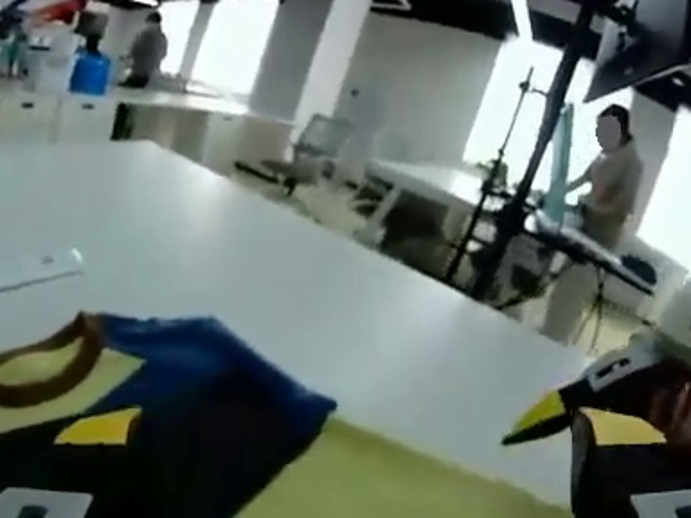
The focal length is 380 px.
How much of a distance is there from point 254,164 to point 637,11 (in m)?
3.270

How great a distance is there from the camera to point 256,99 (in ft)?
13.968

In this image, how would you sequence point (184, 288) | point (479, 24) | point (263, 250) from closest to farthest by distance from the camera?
1. point (184, 288)
2. point (263, 250)
3. point (479, 24)

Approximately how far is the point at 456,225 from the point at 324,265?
2.519m

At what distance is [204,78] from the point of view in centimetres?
517.7

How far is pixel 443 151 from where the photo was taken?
4.565 metres

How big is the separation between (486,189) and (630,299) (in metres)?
3.309

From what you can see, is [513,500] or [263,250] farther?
[263,250]

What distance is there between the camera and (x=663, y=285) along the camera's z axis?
331.3 cm

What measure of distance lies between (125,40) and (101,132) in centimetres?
495.1

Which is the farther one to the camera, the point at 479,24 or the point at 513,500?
the point at 479,24

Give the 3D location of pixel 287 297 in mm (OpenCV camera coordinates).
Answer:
(-66, 44, 428)

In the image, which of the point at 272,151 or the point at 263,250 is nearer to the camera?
the point at 263,250

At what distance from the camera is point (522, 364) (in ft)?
1.431

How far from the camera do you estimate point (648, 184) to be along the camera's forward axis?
3.395 meters

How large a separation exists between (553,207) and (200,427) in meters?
0.760

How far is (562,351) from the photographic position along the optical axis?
0.501m

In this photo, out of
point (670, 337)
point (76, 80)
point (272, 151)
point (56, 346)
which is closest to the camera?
point (670, 337)

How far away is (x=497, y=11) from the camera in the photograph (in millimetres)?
3731

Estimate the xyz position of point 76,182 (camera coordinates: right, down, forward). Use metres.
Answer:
(-0.465, -0.130, 0.530)

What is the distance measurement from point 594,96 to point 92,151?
1.285 metres

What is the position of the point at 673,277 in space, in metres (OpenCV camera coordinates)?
(3.829, 0.232, 3.240)

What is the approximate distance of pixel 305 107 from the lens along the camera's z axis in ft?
13.432
